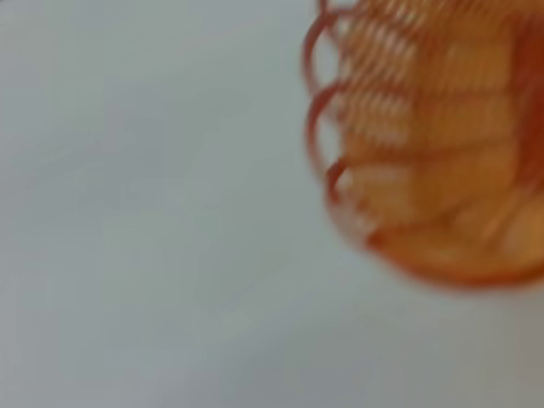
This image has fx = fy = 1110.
Which one is closer up, the spot at pixel (120, 383) or the spot at pixel (76, 215)? Answer: the spot at pixel (120, 383)
distance camera the spot at pixel (225, 291)
Round it. Spell it out. Answer: forty-five centimetres
Estimate the camera's range to the spot at pixel (263, 171). Round it. Spell it out. Answer: fifty-one centimetres
